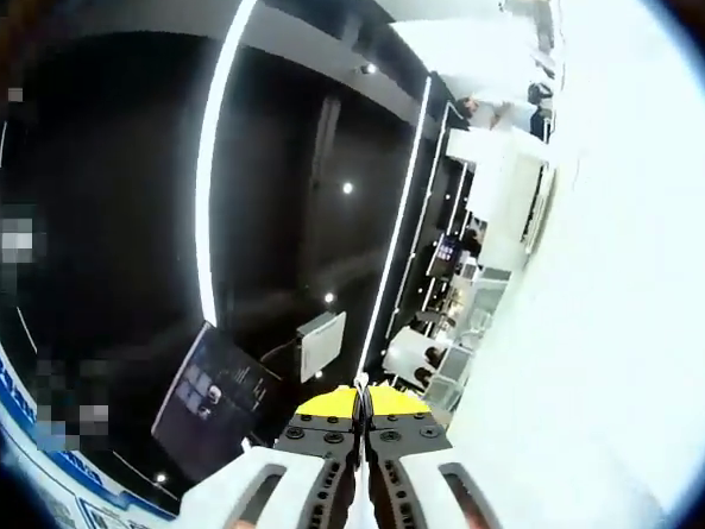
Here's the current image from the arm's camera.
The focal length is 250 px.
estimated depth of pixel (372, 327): 523 centimeters.
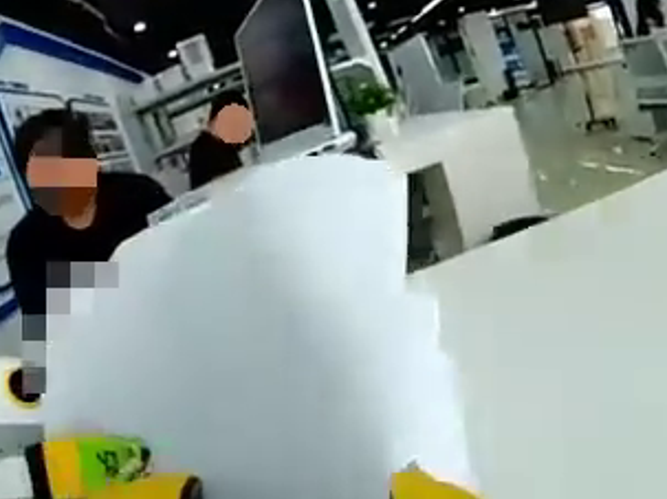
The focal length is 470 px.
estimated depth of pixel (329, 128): 53 centimeters.
